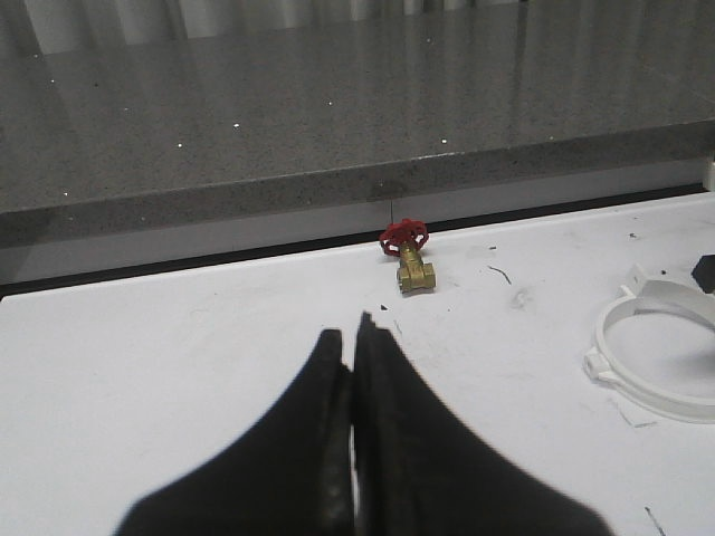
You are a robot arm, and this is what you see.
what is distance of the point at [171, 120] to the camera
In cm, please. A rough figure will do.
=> Depth: 71 centimeters.
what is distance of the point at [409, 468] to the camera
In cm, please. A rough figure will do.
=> That's 7 centimeters.
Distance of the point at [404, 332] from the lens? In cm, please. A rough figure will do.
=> Somewhere near 49 centimeters.
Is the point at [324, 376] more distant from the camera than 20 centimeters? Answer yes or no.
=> No.
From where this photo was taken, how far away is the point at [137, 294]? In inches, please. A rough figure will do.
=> Maybe 22 inches.
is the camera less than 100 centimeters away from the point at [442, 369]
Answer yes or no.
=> Yes.
